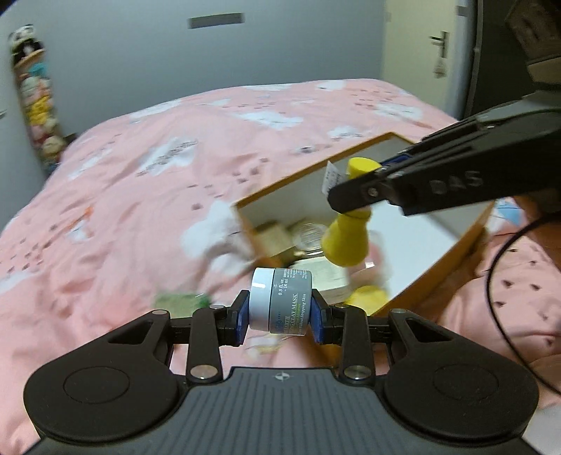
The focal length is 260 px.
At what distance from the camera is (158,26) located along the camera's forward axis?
1.350 m

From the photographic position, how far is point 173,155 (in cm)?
61.4

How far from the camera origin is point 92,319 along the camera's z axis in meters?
0.281

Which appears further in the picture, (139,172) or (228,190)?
(139,172)

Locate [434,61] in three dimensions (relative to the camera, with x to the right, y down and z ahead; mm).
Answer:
(1356, -1519, 1631)

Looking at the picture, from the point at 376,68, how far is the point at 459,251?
2779mm

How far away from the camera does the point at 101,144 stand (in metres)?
0.754

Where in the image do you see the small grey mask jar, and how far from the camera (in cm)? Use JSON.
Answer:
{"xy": [281, 303], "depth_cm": 13.0}

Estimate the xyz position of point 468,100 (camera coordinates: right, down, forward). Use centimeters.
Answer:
(160.2, -113.3, 158.9)

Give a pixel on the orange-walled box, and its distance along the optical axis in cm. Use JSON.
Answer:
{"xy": [452, 256], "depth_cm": 25.9}

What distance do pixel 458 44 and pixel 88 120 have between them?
3.098 m

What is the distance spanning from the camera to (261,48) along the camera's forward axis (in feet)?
5.882

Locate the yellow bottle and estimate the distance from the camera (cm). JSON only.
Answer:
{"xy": [345, 238], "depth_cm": 16.0}

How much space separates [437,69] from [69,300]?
2.671 meters

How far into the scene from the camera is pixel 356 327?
89 millimetres

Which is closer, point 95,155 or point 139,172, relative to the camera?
point 139,172

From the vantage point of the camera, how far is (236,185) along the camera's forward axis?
0.461m

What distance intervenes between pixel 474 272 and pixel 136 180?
727mm

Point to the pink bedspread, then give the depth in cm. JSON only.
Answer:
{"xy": [116, 224], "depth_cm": 40.6}

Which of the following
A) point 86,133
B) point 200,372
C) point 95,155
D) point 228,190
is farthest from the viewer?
point 86,133

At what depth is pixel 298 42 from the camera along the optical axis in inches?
73.03
